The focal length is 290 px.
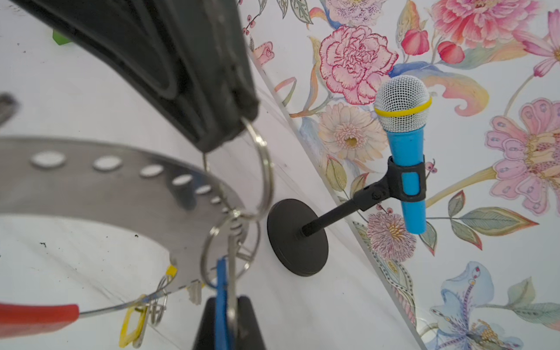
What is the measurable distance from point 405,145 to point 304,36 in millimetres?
388

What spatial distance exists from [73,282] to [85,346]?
0.055 metres

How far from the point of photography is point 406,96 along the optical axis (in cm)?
31.3

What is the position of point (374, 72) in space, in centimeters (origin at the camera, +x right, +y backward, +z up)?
(16.8, -56.9, 18.0)

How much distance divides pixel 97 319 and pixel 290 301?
0.828ft

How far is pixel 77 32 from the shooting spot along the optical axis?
0.063m

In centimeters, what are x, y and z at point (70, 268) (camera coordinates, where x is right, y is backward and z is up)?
(-21.3, -27.4, -9.0)

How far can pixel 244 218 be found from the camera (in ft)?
0.316

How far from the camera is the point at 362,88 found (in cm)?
58.7

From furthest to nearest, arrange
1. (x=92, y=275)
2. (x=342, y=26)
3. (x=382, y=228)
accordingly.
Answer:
(x=382, y=228) > (x=342, y=26) > (x=92, y=275)

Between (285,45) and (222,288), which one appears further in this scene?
(285,45)

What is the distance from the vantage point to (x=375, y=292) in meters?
0.566

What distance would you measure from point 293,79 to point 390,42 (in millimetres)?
204

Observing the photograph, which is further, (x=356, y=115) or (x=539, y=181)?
(x=356, y=115)

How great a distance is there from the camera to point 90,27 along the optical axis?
0.198 feet

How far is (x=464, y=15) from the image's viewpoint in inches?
18.77

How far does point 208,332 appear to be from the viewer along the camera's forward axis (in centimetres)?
7.9
